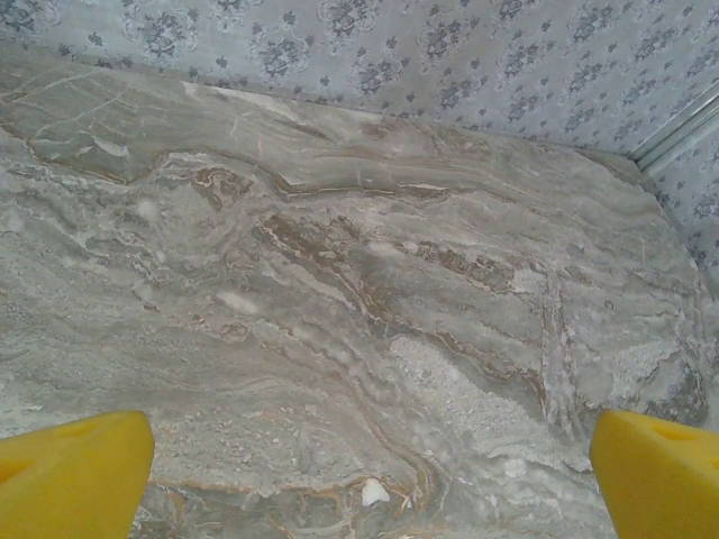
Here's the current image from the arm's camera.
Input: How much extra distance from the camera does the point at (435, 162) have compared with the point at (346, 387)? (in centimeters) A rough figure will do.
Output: 18 cm.
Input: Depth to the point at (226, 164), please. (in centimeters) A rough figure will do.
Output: 42 cm.
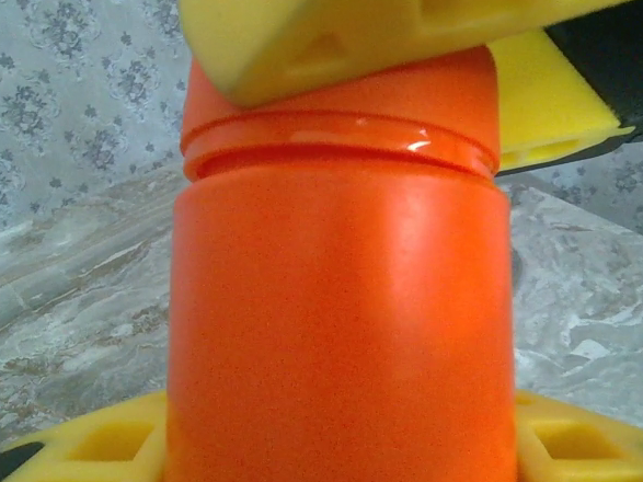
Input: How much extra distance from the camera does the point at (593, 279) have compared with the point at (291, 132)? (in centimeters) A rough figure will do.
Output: 39 cm.
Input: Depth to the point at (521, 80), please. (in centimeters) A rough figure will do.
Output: 9 cm.
